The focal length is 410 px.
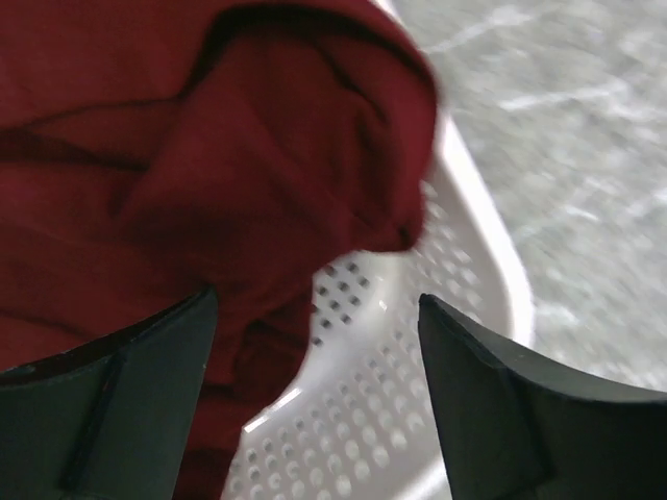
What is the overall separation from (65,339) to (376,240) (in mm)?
126

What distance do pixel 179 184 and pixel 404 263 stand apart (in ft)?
0.539

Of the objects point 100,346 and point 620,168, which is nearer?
point 100,346

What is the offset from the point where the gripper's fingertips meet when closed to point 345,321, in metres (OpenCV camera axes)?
(0.014, 0.023, 0.096)

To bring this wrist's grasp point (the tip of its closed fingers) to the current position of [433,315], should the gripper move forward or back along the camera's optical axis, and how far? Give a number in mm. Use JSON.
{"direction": "back", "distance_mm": 21}

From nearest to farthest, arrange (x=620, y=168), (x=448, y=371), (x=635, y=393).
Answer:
(x=635, y=393) < (x=448, y=371) < (x=620, y=168)

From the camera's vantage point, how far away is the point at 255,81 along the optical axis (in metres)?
0.102

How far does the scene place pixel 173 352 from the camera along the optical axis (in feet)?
0.363

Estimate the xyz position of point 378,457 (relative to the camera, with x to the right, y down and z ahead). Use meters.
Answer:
(0.023, 0.100, 0.197)

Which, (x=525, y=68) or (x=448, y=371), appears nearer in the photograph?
(x=448, y=371)

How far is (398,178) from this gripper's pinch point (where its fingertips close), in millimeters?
57

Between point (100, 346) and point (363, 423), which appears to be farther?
point (363, 423)

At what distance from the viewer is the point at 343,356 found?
25.2 cm

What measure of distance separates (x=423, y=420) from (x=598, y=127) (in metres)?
0.206

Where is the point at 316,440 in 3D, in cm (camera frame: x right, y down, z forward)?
(-0.9, 10.5, 22.7)

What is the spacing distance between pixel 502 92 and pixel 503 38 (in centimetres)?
2.7

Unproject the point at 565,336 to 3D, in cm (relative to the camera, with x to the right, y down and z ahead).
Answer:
(17.0, 6.2, 29.5)

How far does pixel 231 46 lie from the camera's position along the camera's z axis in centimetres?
10.0

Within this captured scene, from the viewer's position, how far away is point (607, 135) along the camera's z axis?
0.252m

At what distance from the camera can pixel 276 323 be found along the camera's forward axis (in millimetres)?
198

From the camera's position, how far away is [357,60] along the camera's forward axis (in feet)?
0.329

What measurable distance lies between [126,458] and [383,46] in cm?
11.1

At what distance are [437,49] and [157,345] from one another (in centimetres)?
19.5

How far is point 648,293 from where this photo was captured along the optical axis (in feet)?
0.996

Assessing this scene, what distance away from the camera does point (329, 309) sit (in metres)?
0.240

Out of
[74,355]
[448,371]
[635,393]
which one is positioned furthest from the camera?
[448,371]

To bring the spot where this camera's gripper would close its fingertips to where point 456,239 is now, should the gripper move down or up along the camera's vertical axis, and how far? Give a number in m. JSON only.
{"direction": "up", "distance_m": 0.023}
